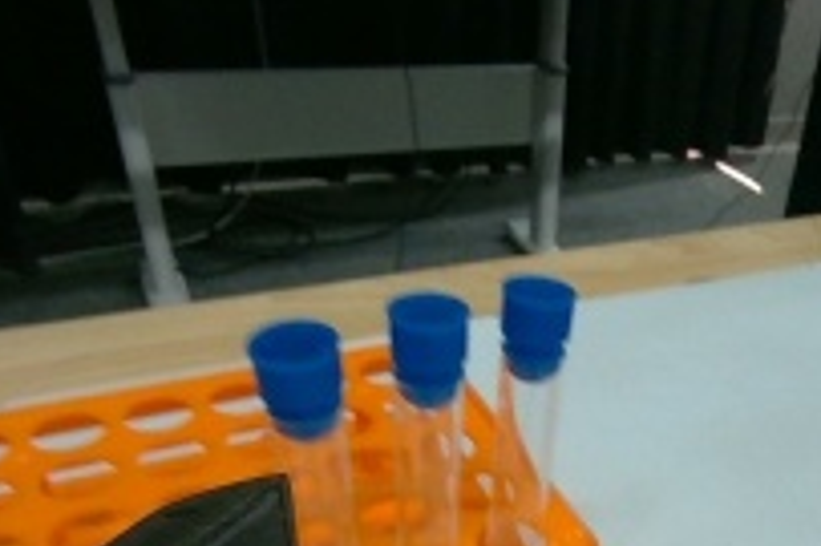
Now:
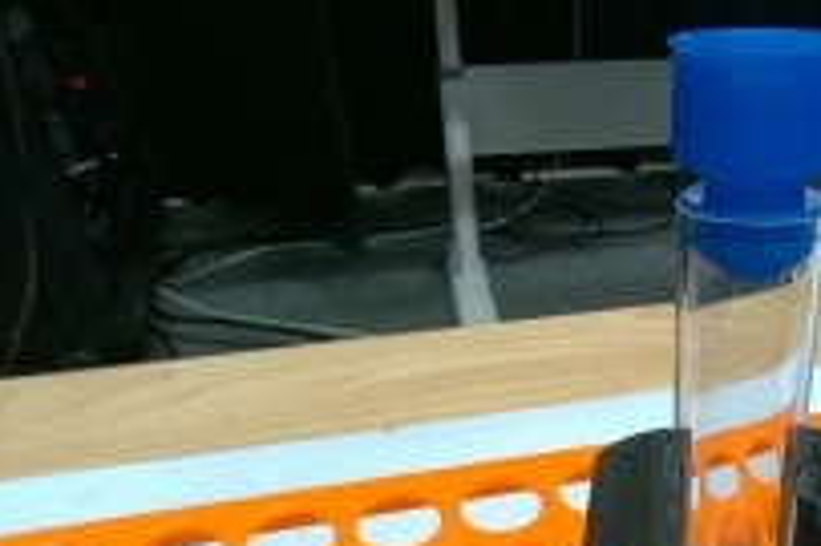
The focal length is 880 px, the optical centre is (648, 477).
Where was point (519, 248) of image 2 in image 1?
[225, 263]
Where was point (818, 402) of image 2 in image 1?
hidden
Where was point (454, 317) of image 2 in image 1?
hidden
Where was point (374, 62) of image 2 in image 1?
[31, 67]
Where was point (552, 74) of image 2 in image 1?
[235, 83]
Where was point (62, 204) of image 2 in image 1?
out of view
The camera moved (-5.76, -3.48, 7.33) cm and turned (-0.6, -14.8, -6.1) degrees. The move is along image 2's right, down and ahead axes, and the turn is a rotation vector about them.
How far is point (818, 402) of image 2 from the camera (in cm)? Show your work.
Match in image 1: hidden, so can't triangulate
Depth: about 32.3 cm
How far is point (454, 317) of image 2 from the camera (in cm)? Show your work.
Match in image 1: hidden, so can't triangulate
Depth: about 157.5 cm
